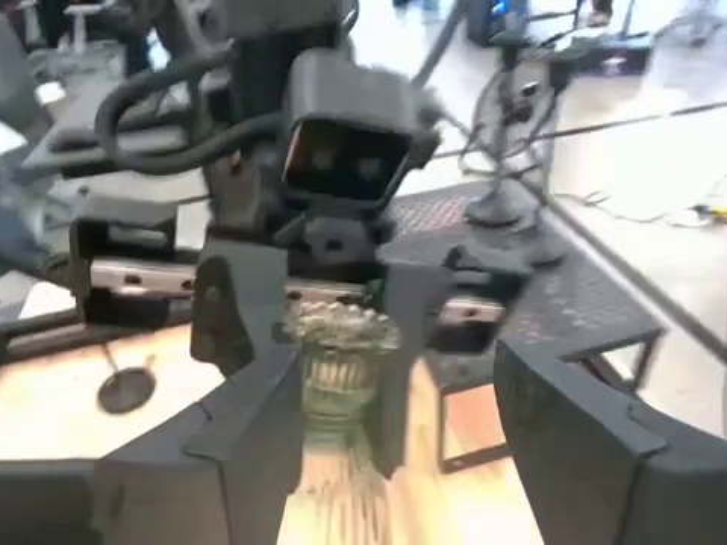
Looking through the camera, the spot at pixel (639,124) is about 3.15 meters away.
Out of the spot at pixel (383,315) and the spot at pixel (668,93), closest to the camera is the spot at pixel (383,315).
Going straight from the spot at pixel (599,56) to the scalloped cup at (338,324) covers 4.50 meters.
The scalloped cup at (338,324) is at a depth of 0.16 meters.
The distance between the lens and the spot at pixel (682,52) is 4.17 meters.
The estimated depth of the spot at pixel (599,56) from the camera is 3.88 meters.
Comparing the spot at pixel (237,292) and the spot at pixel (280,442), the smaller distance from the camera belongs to the spot at pixel (280,442).
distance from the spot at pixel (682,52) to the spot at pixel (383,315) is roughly 5.17 meters
